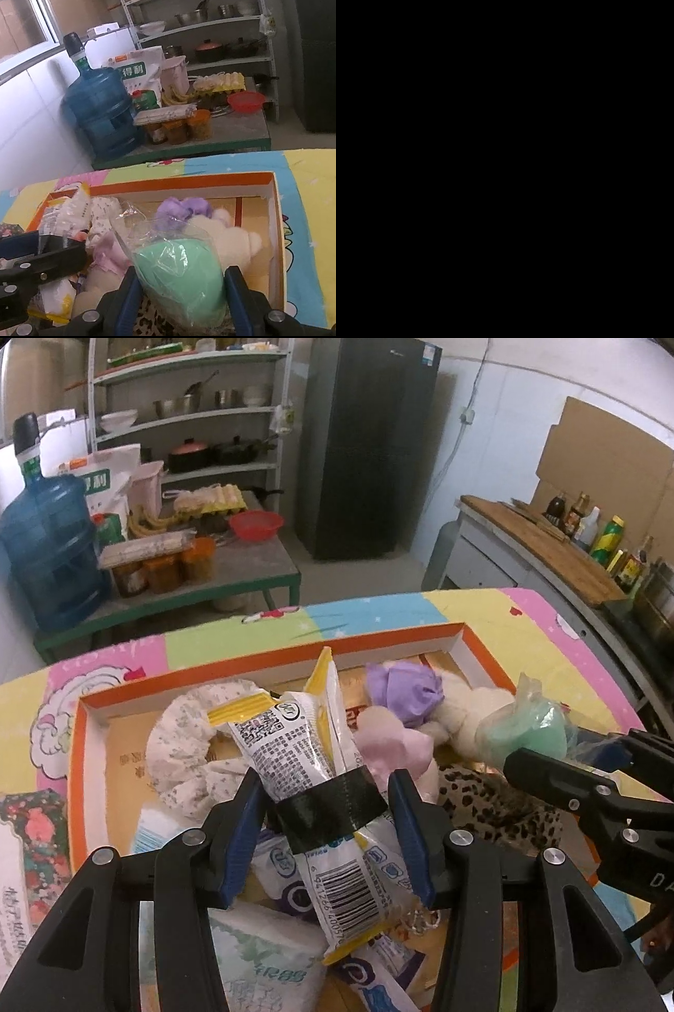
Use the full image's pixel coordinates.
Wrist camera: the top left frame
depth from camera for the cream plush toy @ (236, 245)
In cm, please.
~14.1 cm

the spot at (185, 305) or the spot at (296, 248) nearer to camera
The spot at (185, 305)

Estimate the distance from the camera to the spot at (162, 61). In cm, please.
~118.3 cm

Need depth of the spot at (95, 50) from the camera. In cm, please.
~118.6 cm

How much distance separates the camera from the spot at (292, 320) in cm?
~5.9 cm

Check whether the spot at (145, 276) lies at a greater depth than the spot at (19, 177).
No

